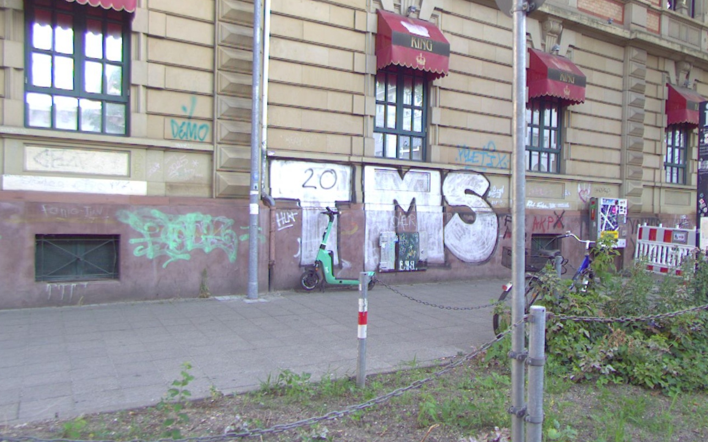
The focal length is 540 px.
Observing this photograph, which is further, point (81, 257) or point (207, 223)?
point (207, 223)

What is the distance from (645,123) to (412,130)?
674 centimetres

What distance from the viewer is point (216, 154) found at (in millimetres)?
7496

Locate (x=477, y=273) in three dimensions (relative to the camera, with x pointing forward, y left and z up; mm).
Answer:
(9939, -2293, -933)

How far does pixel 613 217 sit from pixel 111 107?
9.81 metres

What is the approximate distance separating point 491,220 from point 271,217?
433 centimetres

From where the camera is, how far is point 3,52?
6.35 m

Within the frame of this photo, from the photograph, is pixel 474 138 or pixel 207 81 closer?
pixel 207 81

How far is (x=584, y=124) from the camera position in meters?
11.5

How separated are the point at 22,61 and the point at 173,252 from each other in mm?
2738

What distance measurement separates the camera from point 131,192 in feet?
23.0

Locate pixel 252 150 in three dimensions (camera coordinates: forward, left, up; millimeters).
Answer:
(7567, 1392, 941)

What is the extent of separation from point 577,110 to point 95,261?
379 inches

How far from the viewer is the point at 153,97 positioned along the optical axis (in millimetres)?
7195

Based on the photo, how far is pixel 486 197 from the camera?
33.2 ft

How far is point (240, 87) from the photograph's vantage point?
7.59 metres

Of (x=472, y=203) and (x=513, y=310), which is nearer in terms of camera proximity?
(x=513, y=310)

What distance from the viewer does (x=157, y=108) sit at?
7.18 meters

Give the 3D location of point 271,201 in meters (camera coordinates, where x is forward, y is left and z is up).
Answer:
(7.98, 1.20, 0.27)

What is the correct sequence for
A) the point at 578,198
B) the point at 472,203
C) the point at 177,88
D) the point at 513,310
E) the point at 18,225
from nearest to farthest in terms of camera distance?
the point at 513,310, the point at 18,225, the point at 177,88, the point at 472,203, the point at 578,198

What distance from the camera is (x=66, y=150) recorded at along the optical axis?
671cm

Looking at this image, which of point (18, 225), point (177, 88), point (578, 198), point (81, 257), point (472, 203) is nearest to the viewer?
point (18, 225)

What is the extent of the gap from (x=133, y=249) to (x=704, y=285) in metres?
6.68
